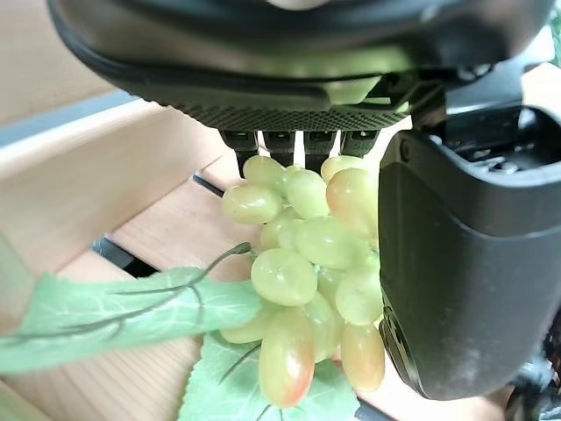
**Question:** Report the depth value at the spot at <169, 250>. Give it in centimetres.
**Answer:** 17.2

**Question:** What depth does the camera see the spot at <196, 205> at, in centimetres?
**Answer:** 19.0

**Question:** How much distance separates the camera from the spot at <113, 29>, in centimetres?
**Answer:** 4.7

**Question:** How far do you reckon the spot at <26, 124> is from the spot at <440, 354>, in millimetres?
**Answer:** 225

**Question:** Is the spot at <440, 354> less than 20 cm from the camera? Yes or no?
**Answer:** yes

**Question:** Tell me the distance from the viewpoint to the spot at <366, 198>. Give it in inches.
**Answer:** 4.1

